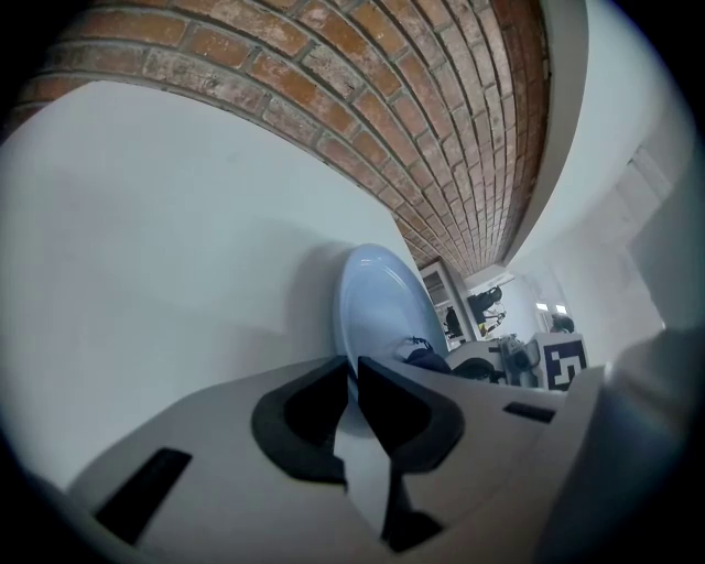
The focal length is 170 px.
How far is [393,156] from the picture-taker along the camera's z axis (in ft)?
1.200

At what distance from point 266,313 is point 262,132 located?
319mm

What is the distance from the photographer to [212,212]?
117mm

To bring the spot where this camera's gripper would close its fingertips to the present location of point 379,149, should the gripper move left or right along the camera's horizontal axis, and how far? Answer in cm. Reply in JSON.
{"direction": "right", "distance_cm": 6.0}

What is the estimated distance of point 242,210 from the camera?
0.467 ft

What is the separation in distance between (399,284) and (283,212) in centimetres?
20.3

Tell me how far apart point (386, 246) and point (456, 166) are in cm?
38.9

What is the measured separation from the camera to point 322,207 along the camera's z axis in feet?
0.820

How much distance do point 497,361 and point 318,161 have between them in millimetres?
466

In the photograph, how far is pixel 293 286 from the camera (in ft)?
0.501

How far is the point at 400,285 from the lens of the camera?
272 millimetres

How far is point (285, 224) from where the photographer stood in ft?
0.587

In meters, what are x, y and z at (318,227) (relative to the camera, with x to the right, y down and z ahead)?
(-0.044, -0.070, 0.221)

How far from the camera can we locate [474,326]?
964mm

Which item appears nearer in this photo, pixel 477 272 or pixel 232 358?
pixel 232 358

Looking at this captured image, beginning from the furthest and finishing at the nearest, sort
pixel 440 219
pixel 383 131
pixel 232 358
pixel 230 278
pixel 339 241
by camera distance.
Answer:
pixel 440 219
pixel 383 131
pixel 339 241
pixel 230 278
pixel 232 358

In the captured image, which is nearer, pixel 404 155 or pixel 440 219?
pixel 404 155

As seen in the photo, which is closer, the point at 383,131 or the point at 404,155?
the point at 383,131

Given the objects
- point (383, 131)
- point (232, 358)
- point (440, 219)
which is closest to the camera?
point (232, 358)

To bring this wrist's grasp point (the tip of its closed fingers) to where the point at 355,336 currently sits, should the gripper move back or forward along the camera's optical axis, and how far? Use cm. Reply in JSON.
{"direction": "forward", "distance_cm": 5.9}

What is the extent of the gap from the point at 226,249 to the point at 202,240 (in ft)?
0.068

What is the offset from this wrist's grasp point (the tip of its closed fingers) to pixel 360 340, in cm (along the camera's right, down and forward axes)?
(0.2, 1.4, 6.2)

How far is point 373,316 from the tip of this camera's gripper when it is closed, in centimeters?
9.8

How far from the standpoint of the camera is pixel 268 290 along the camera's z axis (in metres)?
0.133

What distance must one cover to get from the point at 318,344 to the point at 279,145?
0.329 meters

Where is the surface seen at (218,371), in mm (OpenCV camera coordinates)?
(-83, 59, 80)

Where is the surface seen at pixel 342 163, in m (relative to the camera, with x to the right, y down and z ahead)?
(-0.021, -0.274, 0.354)
